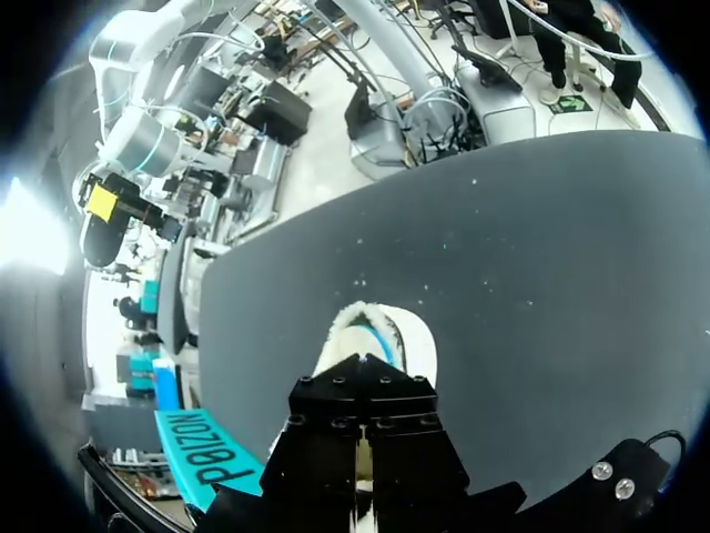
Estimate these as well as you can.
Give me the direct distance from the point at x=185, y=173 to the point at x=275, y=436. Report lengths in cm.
376.5 cm
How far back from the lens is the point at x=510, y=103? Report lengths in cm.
53.5 cm
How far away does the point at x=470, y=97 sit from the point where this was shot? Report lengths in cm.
65.0 cm
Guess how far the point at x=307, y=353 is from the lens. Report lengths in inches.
10.0 in
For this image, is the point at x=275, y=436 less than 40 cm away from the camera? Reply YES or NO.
YES
